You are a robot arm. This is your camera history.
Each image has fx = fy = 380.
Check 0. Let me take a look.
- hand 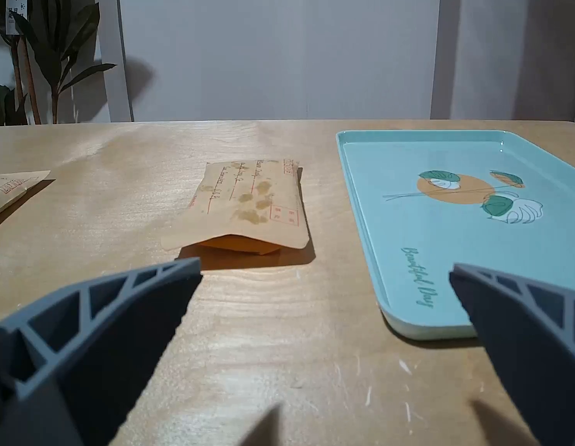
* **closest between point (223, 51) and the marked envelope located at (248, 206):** The marked envelope located at (248, 206)
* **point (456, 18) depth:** 1.425 metres
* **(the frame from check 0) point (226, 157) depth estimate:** 0.436 metres
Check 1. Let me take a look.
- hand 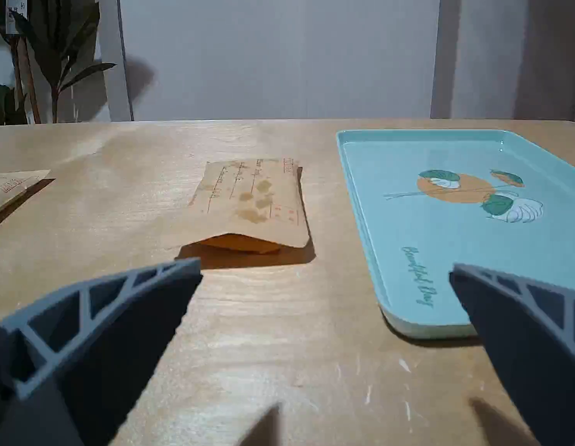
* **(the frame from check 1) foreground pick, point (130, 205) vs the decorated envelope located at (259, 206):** The decorated envelope located at (259, 206)
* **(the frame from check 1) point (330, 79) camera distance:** 1.401 metres
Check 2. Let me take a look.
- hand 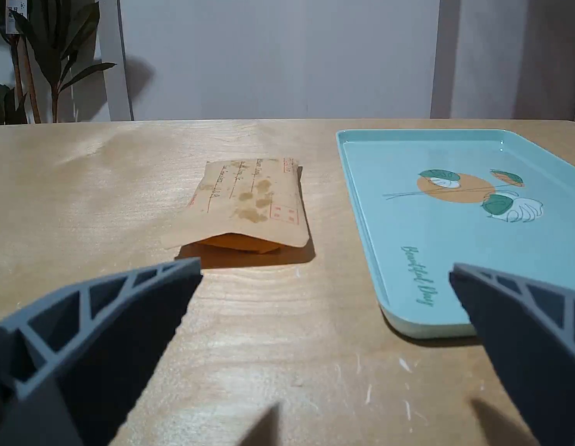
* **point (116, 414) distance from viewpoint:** 0.080 metres
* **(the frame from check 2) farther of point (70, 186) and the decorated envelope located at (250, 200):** Point (70, 186)
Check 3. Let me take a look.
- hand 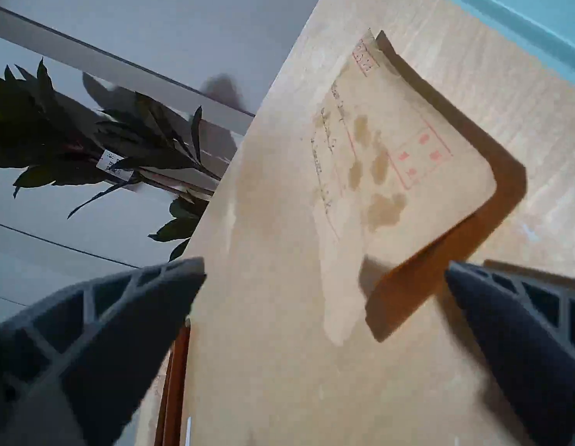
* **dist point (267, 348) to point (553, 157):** 0.210 metres
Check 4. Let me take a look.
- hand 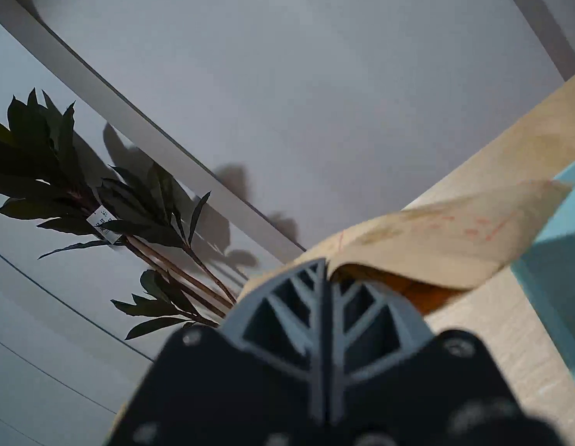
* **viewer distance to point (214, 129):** 1.540 metres
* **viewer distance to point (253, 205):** 1.740 metres
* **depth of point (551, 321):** 0.225 metres
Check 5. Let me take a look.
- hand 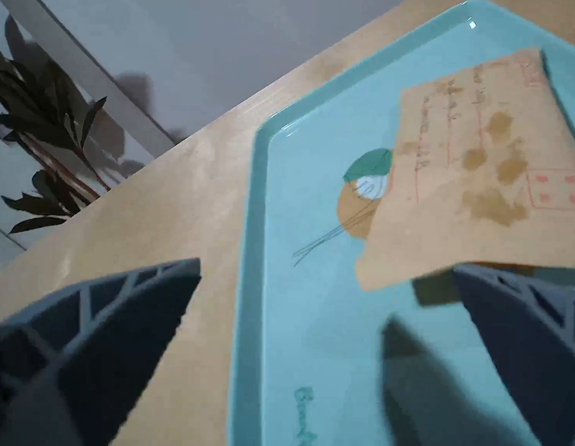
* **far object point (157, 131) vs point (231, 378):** Point (157, 131)
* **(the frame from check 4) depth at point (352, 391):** 0.068 metres
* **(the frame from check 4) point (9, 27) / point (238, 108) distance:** 0.892 metres
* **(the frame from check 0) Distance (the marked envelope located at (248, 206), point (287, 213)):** 0.028 metres
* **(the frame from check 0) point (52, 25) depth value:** 1.223 metres
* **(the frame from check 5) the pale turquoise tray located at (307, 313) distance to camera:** 0.208 metres
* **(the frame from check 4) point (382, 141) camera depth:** 1.498 metres
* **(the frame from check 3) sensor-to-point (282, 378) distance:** 0.230 metres
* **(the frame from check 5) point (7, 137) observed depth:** 1.278 metres
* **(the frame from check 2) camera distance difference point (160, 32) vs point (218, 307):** 1.280 metres
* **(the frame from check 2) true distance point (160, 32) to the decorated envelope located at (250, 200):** 1.539 metres
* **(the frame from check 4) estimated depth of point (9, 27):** 1.195 metres
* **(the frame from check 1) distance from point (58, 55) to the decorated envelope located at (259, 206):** 1.355 metres
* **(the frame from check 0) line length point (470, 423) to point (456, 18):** 1.721 metres
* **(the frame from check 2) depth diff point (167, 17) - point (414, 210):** 1.169 metres
